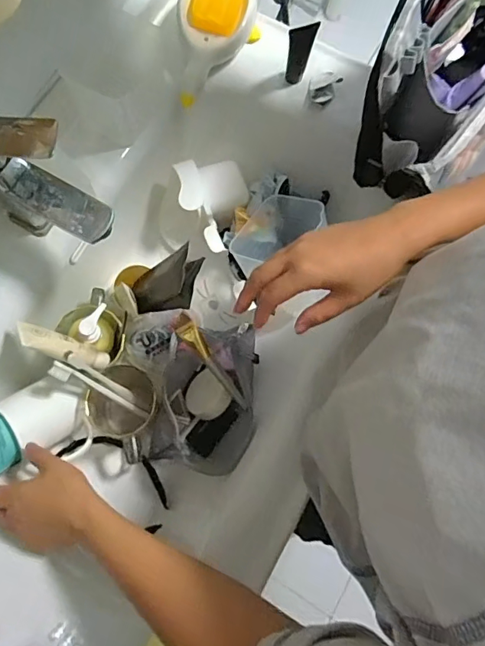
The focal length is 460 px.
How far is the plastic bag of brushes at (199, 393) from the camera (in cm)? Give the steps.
Edges: (188, 318), (188, 466)
Physical span ≈ 18.6 cm
Span in the image = 466 - 318 = 148 px
Distance from the camera = focal length × physical span / span in the image = 460 × 18.6 / 148 = 57.8 cm
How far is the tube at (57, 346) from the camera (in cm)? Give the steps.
Edges: (15, 330), (109, 364)
Physical span ≈ 11.5 cm
Span in the image = √((109 - 15)² + (364 - 330)²) = 100 px
Distance from the camera = focal length × physical span / span in the image = 460 × 11.5 / 100 = 52.9 cm
